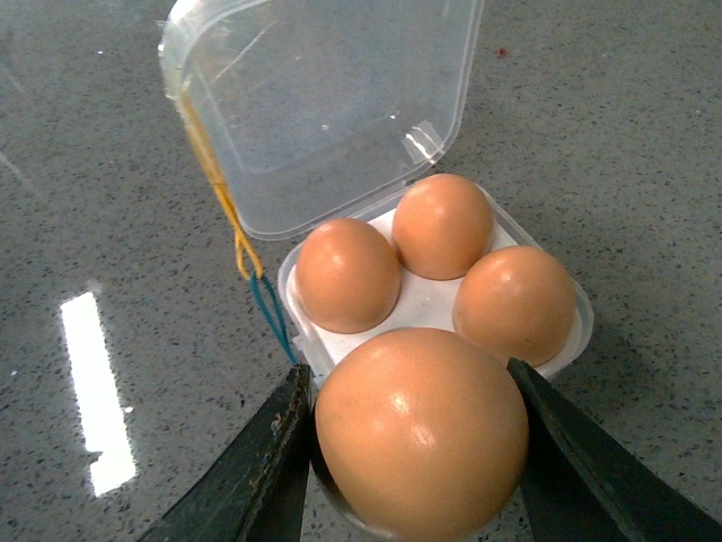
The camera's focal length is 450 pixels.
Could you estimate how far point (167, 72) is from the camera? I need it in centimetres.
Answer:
About 11.7 centimetres from the camera.
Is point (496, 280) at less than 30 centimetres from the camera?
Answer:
Yes.
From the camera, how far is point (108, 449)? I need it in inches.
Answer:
Estimated at 7.4 inches.
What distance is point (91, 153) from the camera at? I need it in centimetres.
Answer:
Close to 30.3 centimetres.
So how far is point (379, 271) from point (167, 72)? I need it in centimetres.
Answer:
About 9.1 centimetres.
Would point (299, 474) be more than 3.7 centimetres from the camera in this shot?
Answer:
Yes.
